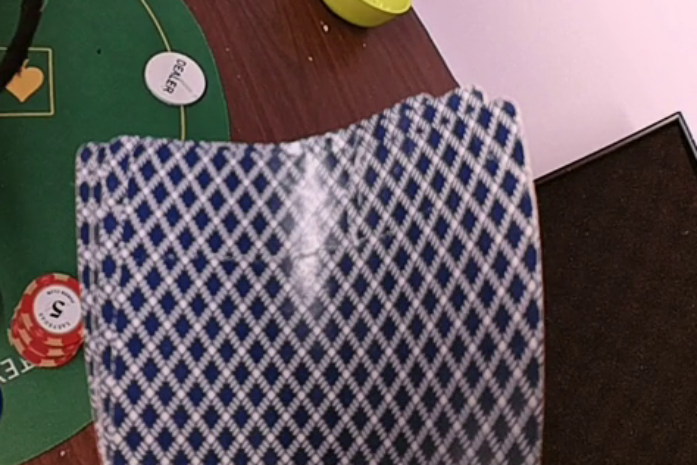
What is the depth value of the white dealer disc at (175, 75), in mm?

The depth is 363 millimeters.

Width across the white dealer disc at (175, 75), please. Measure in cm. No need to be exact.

That'd be about 5 centimeters.

